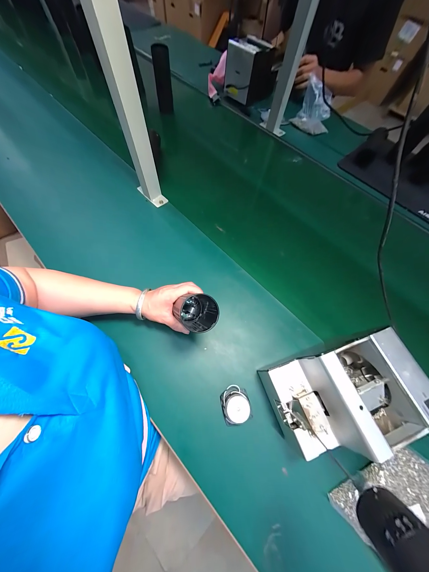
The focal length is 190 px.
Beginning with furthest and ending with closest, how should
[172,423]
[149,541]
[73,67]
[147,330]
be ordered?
1. [73,67]
2. [149,541]
3. [147,330]
4. [172,423]

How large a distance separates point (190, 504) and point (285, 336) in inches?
40.39

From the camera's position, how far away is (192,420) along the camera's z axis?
34.6cm

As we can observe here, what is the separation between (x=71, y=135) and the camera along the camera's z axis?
652mm

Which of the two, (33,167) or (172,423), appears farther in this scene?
(33,167)

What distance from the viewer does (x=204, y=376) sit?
1.232ft

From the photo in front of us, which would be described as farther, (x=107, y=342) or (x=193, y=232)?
(x=193, y=232)

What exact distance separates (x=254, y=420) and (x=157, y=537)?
3.261 ft

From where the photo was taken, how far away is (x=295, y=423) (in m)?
0.287

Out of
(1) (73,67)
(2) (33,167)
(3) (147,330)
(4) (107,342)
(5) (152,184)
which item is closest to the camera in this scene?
(4) (107,342)

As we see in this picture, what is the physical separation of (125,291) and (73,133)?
2.233 ft

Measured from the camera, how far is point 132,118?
41.8cm

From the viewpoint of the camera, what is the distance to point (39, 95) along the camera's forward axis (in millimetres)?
734

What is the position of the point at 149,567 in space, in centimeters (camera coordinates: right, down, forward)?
(-25.6, 111.0, 75.6)

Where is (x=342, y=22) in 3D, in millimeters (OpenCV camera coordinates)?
(481, -994, 725)

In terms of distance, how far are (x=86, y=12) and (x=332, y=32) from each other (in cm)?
100.9

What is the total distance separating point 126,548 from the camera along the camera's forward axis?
0.786 metres

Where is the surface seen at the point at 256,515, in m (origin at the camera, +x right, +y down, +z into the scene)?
(0.065, 0.357, 0.299)

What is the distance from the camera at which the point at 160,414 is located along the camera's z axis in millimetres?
344

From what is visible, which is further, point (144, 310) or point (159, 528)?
point (159, 528)

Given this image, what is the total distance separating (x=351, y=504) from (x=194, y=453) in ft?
0.818

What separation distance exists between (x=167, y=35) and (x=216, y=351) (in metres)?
1.668

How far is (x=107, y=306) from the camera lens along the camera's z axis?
34.0 centimetres
